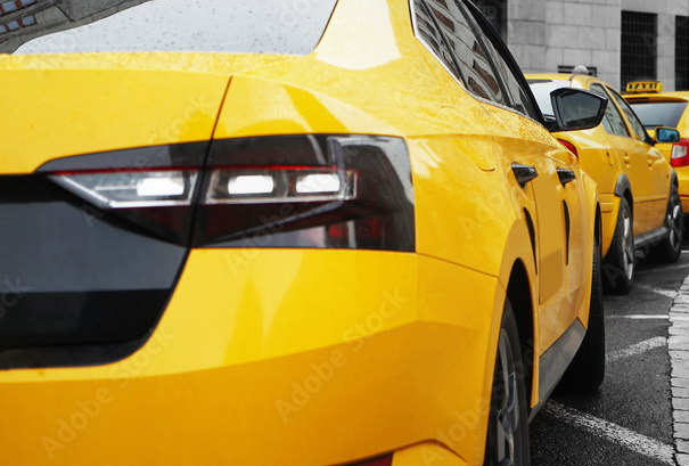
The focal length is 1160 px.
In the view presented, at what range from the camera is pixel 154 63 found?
2.08m

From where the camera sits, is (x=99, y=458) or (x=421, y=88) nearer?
(x=99, y=458)

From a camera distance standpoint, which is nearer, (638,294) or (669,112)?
(638,294)

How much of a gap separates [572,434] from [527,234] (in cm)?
198

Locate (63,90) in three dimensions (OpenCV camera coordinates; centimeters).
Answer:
(-47, -24, 198)

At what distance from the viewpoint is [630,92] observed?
14548 millimetres

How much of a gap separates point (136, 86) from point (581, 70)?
43.6ft

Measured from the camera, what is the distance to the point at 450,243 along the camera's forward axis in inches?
86.7

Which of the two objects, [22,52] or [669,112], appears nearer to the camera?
[22,52]

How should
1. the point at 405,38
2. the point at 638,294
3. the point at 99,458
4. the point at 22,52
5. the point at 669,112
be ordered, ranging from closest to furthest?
the point at 99,458
the point at 22,52
the point at 405,38
the point at 638,294
the point at 669,112

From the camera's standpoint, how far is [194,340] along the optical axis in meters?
1.87

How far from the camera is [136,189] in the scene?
6.30ft

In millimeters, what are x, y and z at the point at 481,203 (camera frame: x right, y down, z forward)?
(287, -62, 2438)

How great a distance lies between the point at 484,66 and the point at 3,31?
1701 millimetres

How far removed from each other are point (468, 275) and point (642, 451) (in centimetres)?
247

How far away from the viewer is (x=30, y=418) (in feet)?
6.09

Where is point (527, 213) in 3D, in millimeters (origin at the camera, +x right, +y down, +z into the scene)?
(480, -51, 3034)

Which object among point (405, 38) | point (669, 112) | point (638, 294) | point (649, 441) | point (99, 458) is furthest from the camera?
point (669, 112)

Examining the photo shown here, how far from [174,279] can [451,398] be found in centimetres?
60

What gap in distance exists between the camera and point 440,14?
10.7ft

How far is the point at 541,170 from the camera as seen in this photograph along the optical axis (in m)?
3.52

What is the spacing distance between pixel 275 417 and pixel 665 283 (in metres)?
8.26

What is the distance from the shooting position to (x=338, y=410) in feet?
6.37
